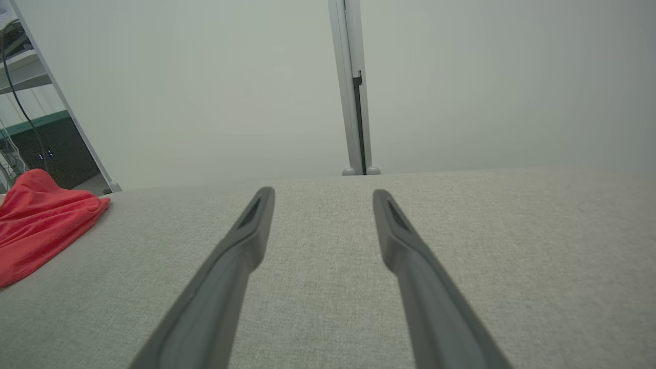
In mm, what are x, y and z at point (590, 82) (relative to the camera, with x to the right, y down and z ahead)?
(552, -207, 494)

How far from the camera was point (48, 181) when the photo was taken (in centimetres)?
42.9

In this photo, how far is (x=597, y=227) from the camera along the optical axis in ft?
0.78

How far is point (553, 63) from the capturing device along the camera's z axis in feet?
1.63

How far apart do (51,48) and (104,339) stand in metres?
1.03

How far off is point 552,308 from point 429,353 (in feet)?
0.64

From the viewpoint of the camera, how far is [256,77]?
0.66m

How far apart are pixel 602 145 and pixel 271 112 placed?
80.4 centimetres

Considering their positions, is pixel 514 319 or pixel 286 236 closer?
pixel 514 319

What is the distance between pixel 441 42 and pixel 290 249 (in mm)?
533

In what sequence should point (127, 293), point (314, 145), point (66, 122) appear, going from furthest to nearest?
point (66, 122), point (314, 145), point (127, 293)

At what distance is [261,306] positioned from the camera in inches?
8.62

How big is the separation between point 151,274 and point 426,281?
315 millimetres

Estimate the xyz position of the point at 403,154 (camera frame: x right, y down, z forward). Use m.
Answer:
(0.205, -0.075, 0.669)

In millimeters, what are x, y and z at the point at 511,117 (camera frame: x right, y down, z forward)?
(426, -149, 565)

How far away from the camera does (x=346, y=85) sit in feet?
2.04

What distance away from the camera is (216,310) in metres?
0.06

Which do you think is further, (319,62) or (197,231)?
(319,62)

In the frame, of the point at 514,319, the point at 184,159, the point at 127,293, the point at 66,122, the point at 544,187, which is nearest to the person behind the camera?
the point at 514,319

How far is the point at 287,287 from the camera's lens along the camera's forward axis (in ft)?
0.76

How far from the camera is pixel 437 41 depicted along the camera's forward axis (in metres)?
0.53

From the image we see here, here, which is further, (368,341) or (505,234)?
(505,234)

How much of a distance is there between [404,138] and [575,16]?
1.311 ft
